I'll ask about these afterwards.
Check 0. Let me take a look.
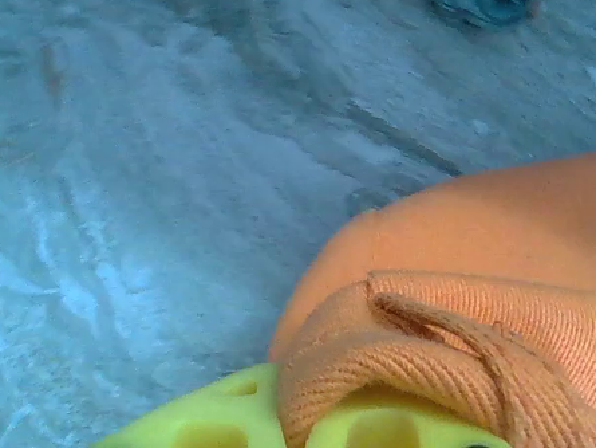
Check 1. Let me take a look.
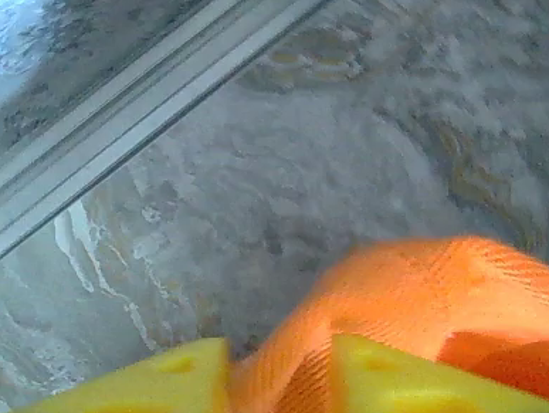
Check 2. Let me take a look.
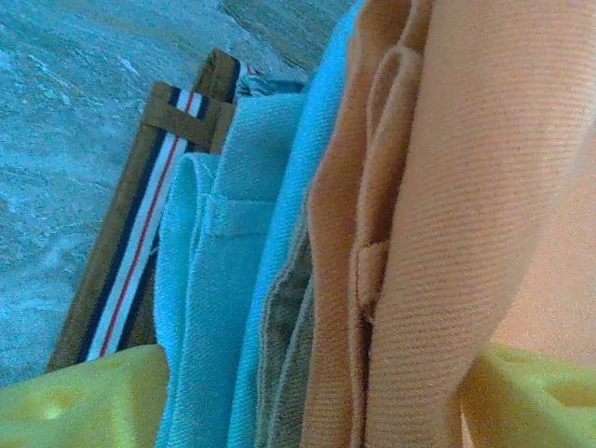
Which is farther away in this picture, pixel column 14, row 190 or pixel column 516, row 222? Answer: pixel column 14, row 190
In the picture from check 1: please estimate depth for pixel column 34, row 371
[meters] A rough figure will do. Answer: 0.27
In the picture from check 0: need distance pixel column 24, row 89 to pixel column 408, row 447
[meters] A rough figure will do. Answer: 0.29
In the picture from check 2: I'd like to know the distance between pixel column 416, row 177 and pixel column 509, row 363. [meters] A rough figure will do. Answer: 0.04
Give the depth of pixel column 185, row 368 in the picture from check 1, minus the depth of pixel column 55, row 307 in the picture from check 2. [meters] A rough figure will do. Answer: -0.11
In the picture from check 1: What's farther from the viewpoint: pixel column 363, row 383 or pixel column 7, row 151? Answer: pixel column 7, row 151
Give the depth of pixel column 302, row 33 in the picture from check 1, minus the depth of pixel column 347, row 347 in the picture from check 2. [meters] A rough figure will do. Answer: 0.19
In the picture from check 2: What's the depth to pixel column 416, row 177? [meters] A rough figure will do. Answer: 0.07
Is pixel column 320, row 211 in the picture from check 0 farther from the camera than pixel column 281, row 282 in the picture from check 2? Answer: yes
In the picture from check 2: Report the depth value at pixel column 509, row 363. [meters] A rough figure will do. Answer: 0.07
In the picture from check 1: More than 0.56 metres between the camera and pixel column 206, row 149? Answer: no
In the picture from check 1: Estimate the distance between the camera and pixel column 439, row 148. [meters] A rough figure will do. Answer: 0.27
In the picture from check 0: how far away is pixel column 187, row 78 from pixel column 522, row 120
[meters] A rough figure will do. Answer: 0.22
